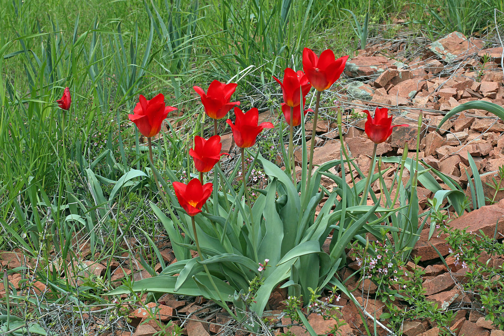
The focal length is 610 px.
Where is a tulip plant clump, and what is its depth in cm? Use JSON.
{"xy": [278, 207], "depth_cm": 96.5}
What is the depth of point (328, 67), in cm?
83.4
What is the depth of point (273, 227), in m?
0.93
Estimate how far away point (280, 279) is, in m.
0.89
